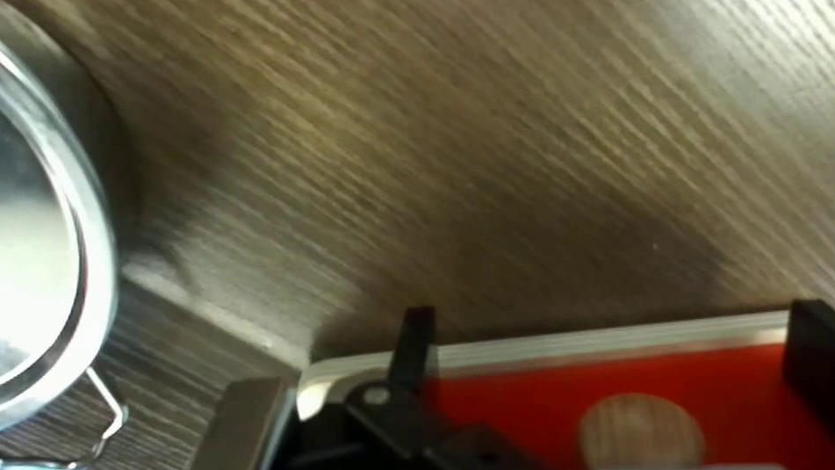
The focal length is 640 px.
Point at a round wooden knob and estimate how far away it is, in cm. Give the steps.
Position in the image: (641, 431)
Endpoints: (579, 438), (698, 427)
Span in pixels = sqrt((698 - 579)**2 + (438 - 427)**2) = 120 px
Physical span ~ 2.7 cm
Distance from the camera = focal length * physical span / span in pixels = 640 * 2.7 / 120 = 14.4 cm
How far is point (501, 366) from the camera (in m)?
0.169
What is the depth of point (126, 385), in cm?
17.6
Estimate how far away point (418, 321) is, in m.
0.145
